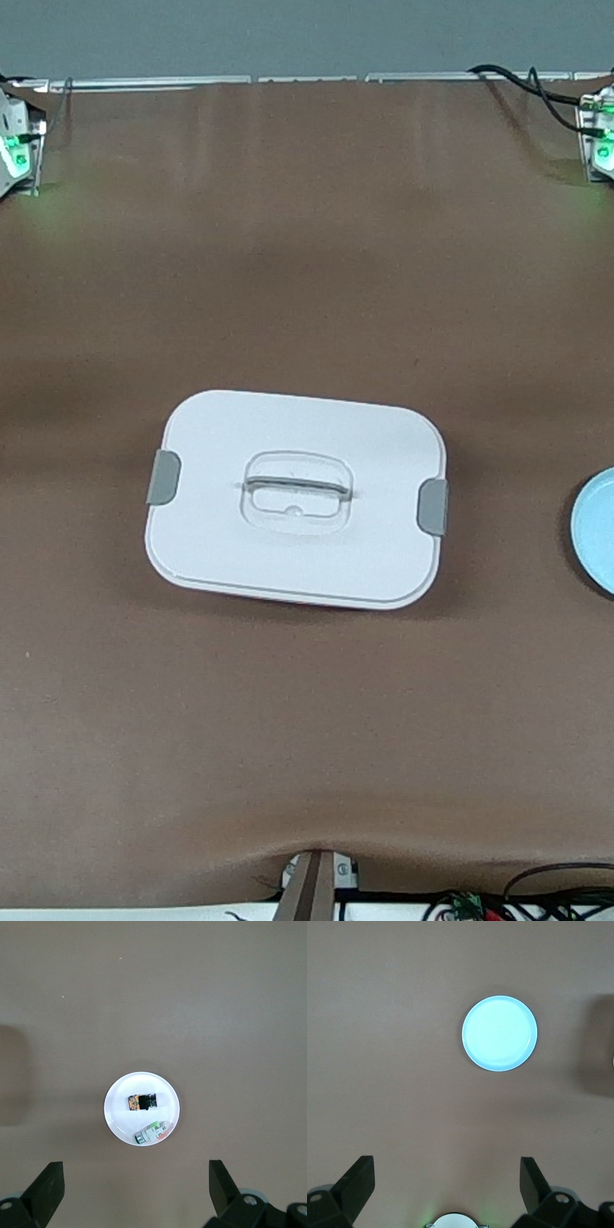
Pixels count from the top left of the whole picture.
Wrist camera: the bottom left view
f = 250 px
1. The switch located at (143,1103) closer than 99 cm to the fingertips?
Yes.
